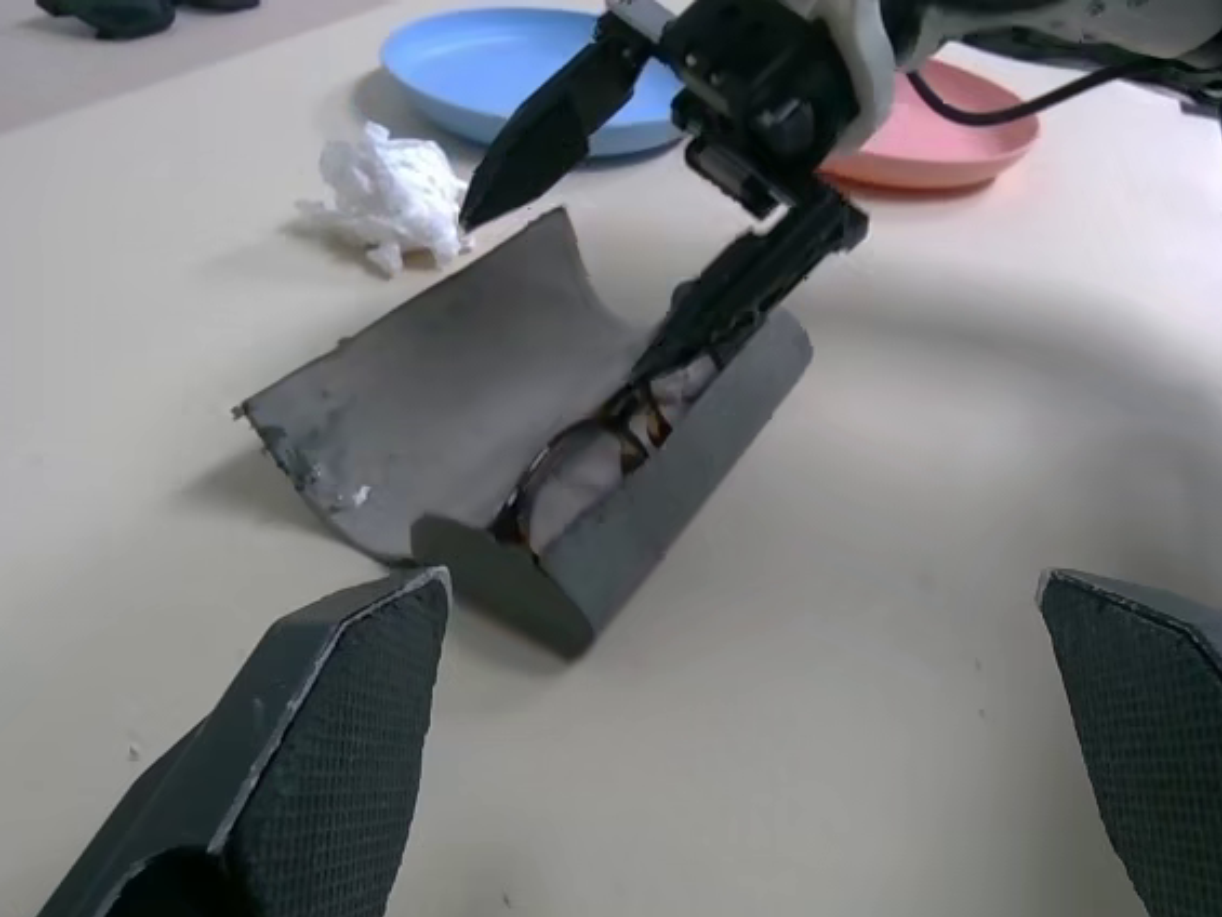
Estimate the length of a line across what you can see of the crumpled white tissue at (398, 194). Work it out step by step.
Real size: about 5.4 cm
Edge pixels: (364, 244), (435, 143)
Size in pixels = sqrt((435 - 364)^2 + (244 - 143)^2) = 123 px
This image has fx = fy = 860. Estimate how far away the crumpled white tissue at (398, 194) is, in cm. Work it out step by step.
Depth = focal length * real size / size in pixels = 860 * 5.4 / 123 = 37.8 cm
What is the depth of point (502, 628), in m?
0.229
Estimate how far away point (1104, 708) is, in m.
0.089
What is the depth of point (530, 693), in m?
0.215
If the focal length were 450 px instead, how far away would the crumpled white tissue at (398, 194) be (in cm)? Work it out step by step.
Depth = focal length * real size / size in pixels = 450 * 5.4 / 123 = 19.8 cm
